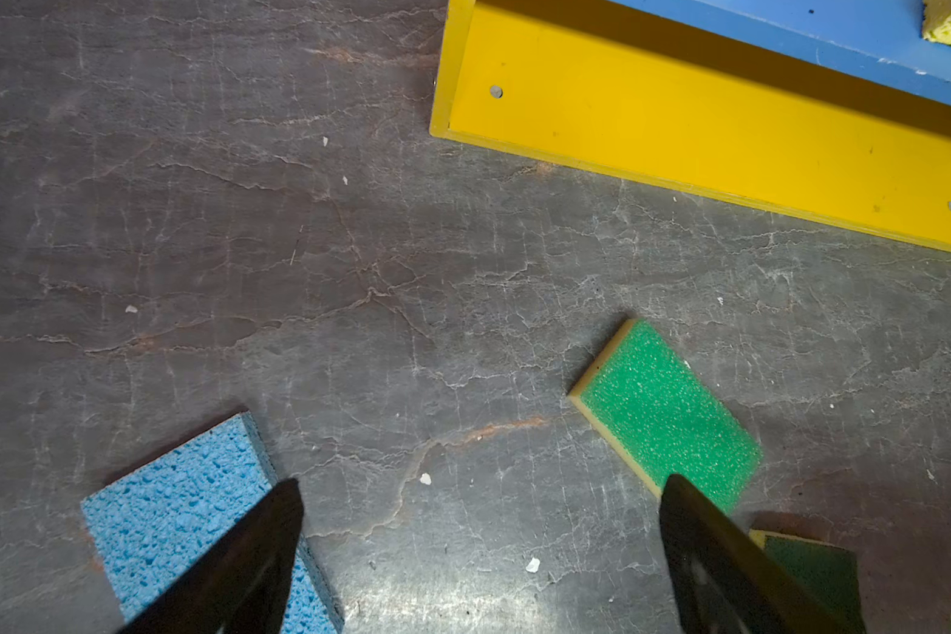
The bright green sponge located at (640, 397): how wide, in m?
Around 0.071 meters.
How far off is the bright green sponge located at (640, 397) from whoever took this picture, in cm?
Around 26.0 centimeters.
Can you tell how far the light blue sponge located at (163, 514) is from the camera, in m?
Around 0.201 meters.
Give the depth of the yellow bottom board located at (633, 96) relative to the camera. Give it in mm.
Around 321 millimeters.
